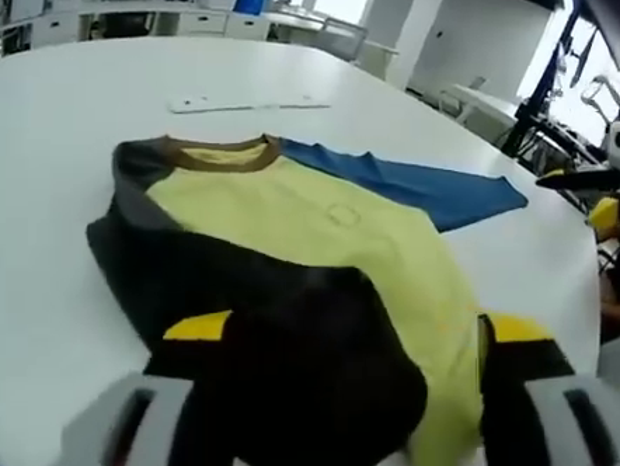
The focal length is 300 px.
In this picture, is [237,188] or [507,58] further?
[507,58]

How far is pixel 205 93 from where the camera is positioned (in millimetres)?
423

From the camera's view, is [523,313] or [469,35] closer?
[523,313]

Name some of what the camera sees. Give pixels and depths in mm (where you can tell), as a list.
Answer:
- garment (314, 243): 238 mm
- thin pale strip (244, 104): 427 mm
- white table (6, 187)

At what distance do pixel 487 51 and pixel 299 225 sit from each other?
5.162 m

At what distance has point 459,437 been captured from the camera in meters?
0.113

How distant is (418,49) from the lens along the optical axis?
12.439 feet

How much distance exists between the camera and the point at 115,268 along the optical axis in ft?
0.495

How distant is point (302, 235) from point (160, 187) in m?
0.134

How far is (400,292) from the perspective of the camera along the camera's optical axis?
7.45 inches

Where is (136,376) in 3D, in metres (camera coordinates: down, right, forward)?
(0.046, -0.055, 0.073)

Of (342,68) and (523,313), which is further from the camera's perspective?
(342,68)

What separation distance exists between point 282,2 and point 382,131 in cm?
555.8

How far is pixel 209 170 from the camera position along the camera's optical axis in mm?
274

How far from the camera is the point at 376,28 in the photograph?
3648mm

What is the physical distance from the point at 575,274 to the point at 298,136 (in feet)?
1.528

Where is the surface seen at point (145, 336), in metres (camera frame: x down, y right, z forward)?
(0.061, -0.095, 0.143)

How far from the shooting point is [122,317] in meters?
0.153
